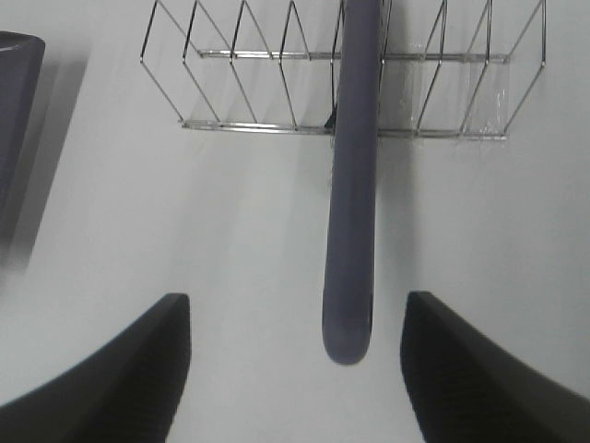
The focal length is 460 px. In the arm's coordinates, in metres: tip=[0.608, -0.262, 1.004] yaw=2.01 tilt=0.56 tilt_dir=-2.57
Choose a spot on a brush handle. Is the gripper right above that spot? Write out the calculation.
Brush handle: at (347, 314)
Spot straight below the gripper: (313, 304)
Offset right in the picture: about 0.021 m
Offset up in the picture: about -0.003 m
Picture right, in the arm's axes = (cos(yaw), sin(yaw)) = (cos(2.01), sin(2.01)) = (-0.425, 0.905)
Picture up, in the arm's axes = (-sin(yaw), cos(yaw)) = (-0.905, -0.425)
Move = offset right * picture right + offset up * picture up = 0.021 * (-0.425, 0.905) + (-0.003) * (-0.905, -0.425) = (-0.006, 0.020) m
Goal = tip + move = (0.608, -0.262) + (-0.006, 0.020) = (0.602, -0.242) m
Distance to move = sqrt((-0.006)^2 + 0.020^2) = 0.021 m
Lined up (within 0.02 m)? 0.021 >= 0.02, so no
